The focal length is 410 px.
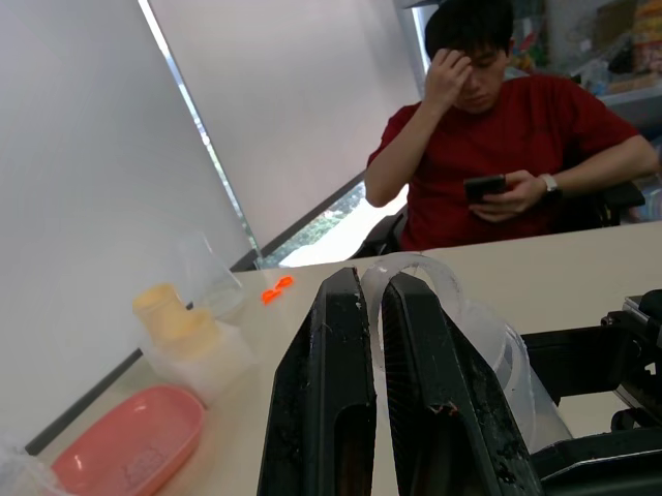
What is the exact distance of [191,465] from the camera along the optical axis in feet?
1.297

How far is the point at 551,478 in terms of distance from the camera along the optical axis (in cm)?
8.6

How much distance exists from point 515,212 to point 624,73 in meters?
0.769

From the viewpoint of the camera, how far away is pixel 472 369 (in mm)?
67

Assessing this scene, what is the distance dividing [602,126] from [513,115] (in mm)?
186

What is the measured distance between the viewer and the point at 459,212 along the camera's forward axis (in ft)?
3.097

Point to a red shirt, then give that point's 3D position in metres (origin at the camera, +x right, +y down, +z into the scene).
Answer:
[497, 155], at (0.393, -0.227, 0.963)

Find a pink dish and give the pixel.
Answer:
(129, 445)

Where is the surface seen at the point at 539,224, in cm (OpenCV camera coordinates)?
(45.8, -5.8, 89.4)

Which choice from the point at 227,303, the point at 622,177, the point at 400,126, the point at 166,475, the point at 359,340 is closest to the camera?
the point at 359,340

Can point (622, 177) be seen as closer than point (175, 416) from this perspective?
No

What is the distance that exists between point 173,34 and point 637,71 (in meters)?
1.300

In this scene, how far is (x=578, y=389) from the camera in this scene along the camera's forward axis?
136mm

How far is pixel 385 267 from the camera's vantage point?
10.1cm

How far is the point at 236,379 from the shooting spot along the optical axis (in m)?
0.487

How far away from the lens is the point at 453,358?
0.218ft

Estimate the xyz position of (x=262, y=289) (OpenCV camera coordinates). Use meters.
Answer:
(-0.117, 0.066, 0.691)

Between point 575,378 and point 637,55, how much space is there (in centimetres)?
147.8

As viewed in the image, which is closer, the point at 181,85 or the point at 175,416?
the point at 175,416
